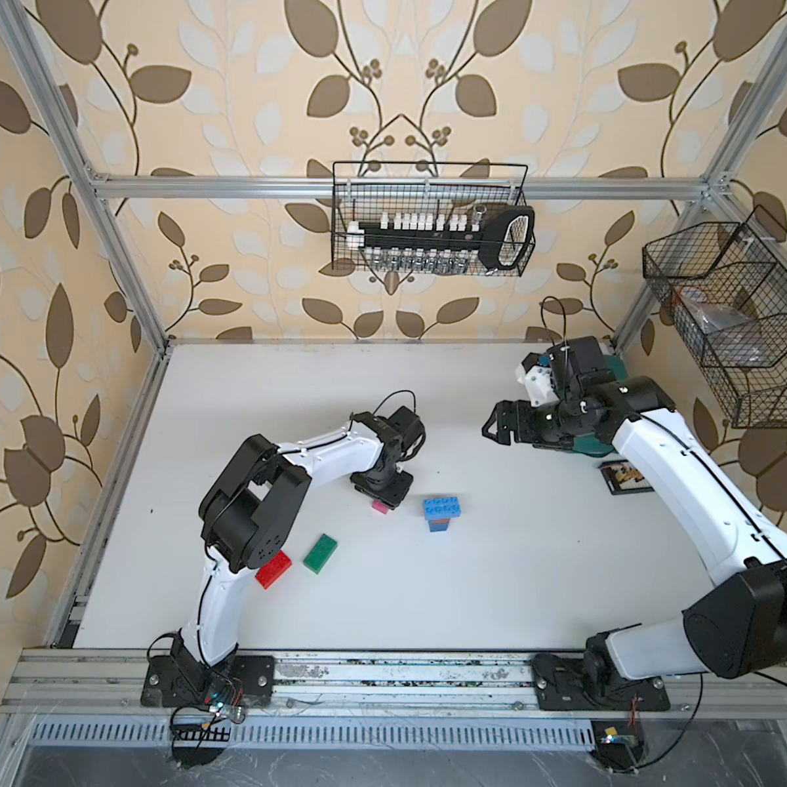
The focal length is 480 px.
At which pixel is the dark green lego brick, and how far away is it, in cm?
(322, 548), 87.8 cm
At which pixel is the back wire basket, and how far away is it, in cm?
(362, 191), 92.6 cm
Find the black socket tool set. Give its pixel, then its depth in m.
(489, 237), 0.848 m
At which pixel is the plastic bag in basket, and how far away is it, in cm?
(730, 336), 71.0 cm
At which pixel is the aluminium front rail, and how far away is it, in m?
(33, 685), 0.765 m
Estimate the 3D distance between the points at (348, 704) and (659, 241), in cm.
92.9
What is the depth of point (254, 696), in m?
0.737
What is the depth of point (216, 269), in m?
1.101
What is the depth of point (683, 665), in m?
0.526
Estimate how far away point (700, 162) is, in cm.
90.5
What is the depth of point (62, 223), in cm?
89.2
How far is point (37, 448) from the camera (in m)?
0.803
